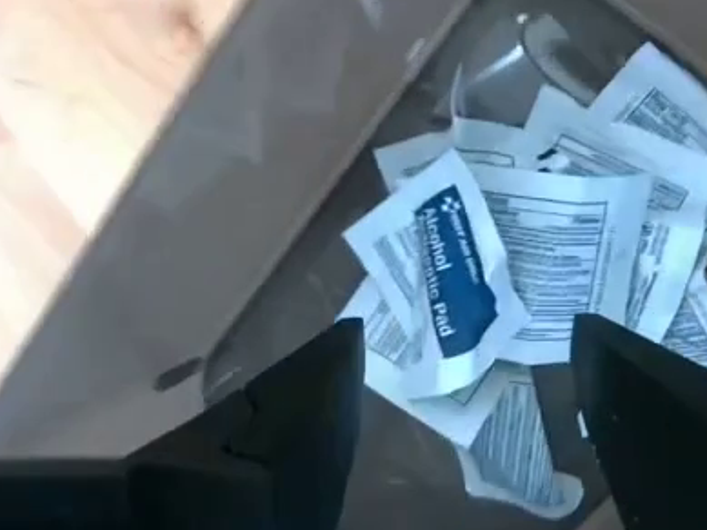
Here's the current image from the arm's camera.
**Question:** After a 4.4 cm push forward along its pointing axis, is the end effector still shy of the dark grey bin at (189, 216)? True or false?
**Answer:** True

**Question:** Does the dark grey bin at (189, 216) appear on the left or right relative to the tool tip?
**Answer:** Left

